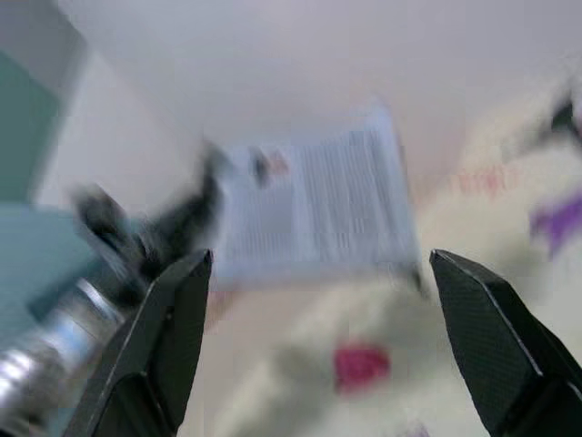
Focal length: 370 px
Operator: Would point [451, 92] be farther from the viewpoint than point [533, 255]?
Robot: Yes.
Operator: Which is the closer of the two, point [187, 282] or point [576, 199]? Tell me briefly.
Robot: Should be point [187, 282].
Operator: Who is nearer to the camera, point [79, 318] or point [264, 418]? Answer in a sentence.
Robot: I'd say point [79, 318].
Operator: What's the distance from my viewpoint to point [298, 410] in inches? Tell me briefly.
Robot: Depth: 14.7 inches.
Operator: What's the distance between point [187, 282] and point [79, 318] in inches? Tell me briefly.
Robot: Approximately 10.1 inches.
